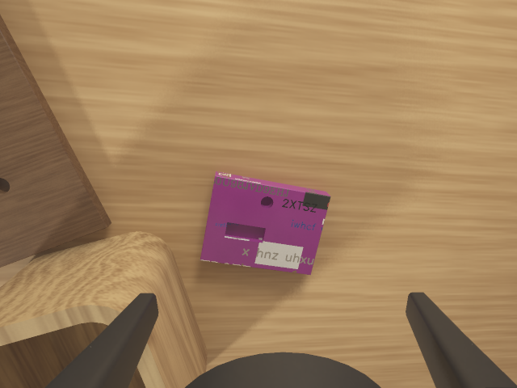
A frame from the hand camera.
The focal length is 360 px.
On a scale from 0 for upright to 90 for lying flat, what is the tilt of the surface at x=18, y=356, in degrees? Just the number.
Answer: 0
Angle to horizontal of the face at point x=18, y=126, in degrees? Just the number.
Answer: 0
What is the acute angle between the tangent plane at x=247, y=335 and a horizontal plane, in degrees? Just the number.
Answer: 0
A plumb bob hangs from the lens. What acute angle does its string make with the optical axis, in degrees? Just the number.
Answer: 16
